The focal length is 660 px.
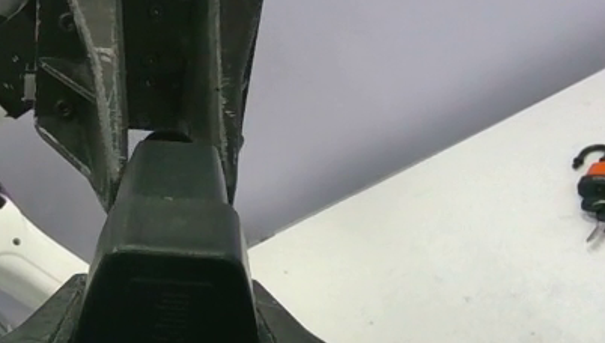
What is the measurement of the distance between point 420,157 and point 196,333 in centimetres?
84.8

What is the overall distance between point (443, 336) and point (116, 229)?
0.607 meters

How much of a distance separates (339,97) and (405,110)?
97 mm

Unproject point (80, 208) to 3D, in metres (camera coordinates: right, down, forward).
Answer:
(-0.283, 0.046, 0.802)

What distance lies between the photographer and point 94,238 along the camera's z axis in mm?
831

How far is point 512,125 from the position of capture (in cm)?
88.2

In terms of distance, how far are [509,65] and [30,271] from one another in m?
0.660

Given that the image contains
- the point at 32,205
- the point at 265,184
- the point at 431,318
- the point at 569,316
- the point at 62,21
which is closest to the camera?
the point at 62,21

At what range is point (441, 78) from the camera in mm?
882

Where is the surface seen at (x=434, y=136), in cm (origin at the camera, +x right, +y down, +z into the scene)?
(16.9, -4.6, 92.4)

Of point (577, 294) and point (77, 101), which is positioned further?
point (577, 294)

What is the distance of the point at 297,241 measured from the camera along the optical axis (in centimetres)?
84.6

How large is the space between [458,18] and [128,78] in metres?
0.681

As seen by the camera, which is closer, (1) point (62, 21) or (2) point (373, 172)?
(1) point (62, 21)

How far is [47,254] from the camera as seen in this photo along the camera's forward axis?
532 mm

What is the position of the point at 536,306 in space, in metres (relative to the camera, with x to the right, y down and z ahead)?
(0.218, 0.130, 0.667)

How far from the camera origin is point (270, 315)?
0.381ft

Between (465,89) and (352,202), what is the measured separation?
206 millimetres

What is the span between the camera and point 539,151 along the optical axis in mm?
830

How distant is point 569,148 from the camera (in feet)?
2.683

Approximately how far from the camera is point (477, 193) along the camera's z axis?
2.657 ft

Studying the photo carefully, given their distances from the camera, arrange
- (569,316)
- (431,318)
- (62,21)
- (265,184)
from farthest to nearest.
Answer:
(265,184) → (431,318) → (569,316) → (62,21)

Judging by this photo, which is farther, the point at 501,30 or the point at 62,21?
the point at 501,30
